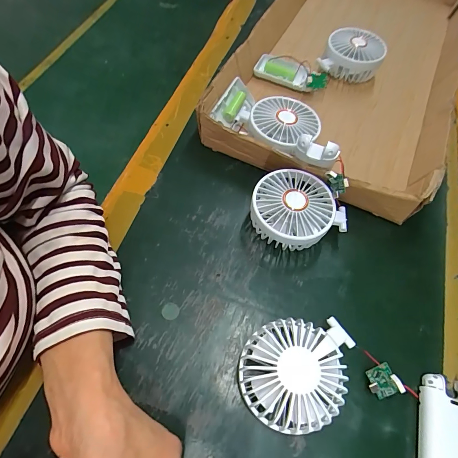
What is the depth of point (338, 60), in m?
0.447
